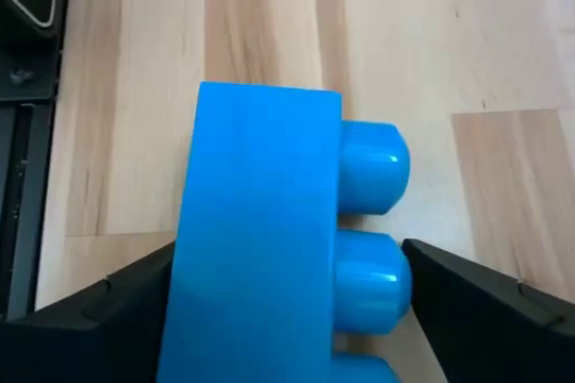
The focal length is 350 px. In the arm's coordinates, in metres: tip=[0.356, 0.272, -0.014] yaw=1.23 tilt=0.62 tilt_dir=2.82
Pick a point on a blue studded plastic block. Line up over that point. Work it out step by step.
Blue studded plastic block: pixel (280, 234)
Going straight down, the gripper lands at: (301, 251)
Gap right in the image: about -0.008 m
Gap up in the image: about 0.001 m
Image right, in the arm's axes = (cos(yaw), sin(yaw)) = (cos(1.23), sin(1.23)) = (0.334, 0.942)
Image up, in the arm's axes = (-sin(yaw), cos(yaw)) = (-0.942, 0.334)
Move = gap right * image right + gap up * image up = -0.008 * (0.334, 0.942) + 0.001 * (-0.942, 0.334) = (-0.004, -0.007) m
Target = tip + move = (0.356, 0.272) + (-0.004, -0.007) = (0.352, 0.265) m
Distance to move = sqrt((-0.004)^2 + (-0.007)^2) = 0.008 m
Already lined up (within 0.02 m)? 0.008 < 0.02, so yes
